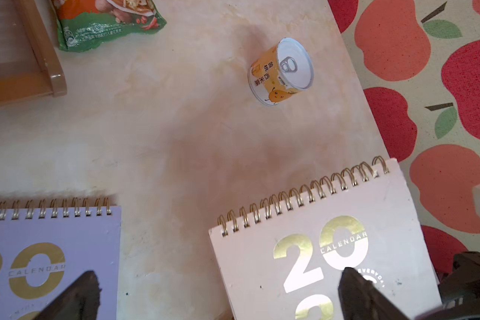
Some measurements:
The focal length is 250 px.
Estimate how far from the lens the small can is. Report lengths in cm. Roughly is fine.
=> 34 cm
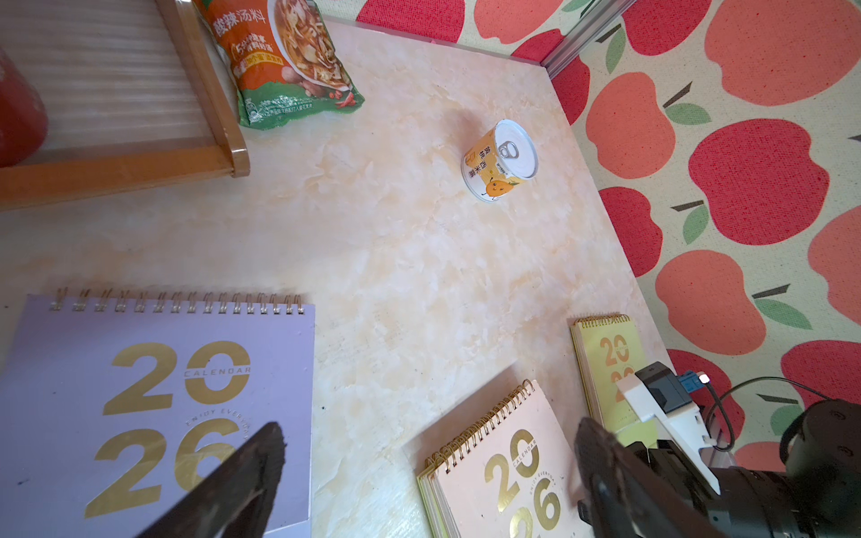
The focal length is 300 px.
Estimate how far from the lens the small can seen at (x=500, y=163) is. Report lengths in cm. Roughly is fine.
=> 35 cm
